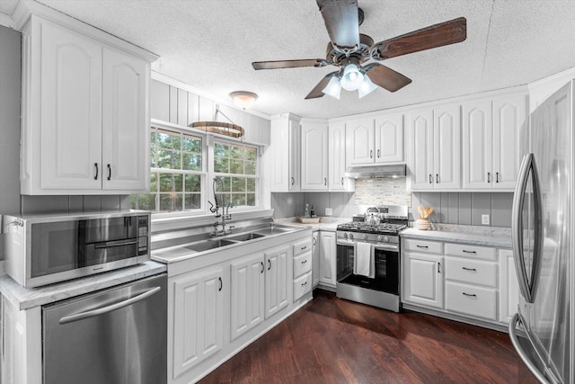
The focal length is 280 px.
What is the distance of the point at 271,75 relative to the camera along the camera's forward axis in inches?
101

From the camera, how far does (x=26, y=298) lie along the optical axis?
52.7 inches

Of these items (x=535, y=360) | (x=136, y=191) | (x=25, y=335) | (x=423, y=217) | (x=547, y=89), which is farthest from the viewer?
(x=423, y=217)

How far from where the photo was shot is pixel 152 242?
2.45m

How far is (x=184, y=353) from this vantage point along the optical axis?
79.0 inches

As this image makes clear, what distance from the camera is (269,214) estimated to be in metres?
3.90

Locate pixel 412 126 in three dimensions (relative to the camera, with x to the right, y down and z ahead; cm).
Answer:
(156, -82, 349)

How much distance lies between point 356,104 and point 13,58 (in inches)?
122

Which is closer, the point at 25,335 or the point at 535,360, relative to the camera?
the point at 535,360

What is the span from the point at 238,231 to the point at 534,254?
107 inches

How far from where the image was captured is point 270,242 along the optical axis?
9.41ft

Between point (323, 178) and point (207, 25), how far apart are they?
2.73 metres

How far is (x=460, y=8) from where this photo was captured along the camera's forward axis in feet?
5.33

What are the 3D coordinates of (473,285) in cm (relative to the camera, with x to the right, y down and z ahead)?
(192, 96, 288)

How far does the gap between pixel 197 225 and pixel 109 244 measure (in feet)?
3.73

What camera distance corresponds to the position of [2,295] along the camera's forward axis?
1641mm

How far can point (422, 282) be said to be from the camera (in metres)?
3.14

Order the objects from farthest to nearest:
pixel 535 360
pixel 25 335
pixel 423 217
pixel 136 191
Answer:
pixel 423 217 → pixel 136 191 → pixel 25 335 → pixel 535 360

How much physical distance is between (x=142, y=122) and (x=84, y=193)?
652mm

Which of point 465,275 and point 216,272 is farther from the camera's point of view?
point 465,275

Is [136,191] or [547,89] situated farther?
[547,89]

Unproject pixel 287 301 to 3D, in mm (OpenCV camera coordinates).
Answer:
(-5, 1211, 3090)

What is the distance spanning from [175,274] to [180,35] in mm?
1654
